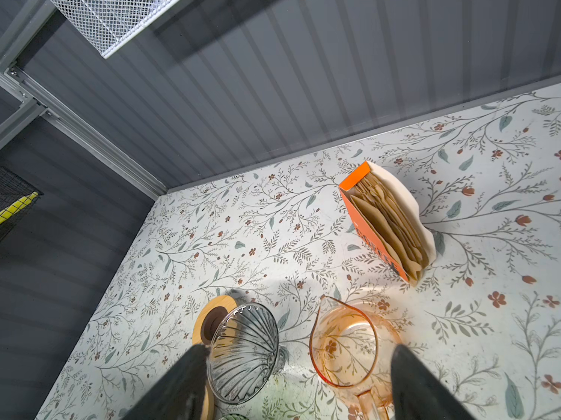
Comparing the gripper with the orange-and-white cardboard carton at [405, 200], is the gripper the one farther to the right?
nope

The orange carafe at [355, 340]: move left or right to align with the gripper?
left

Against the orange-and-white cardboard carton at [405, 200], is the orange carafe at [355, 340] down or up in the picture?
down

